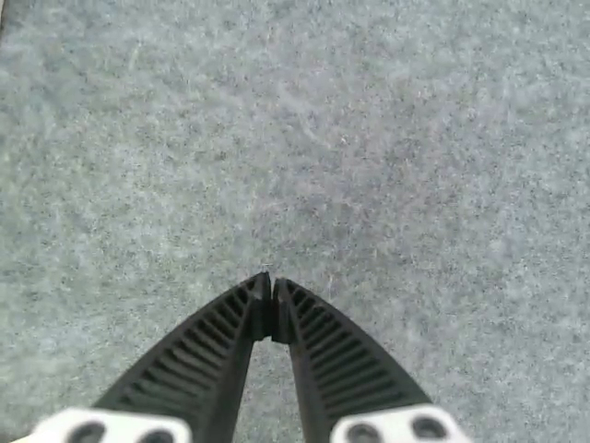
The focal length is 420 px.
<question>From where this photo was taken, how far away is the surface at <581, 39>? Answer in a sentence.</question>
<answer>The depth is 24 cm.</answer>
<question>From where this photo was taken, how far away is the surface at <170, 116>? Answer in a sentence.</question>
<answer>The depth is 20 cm.</answer>
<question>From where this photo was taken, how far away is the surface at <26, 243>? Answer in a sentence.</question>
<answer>The depth is 19 cm.</answer>
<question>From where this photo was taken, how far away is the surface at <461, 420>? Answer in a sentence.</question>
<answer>The depth is 20 cm.</answer>
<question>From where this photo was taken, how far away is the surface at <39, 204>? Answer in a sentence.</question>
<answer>The depth is 19 cm.</answer>
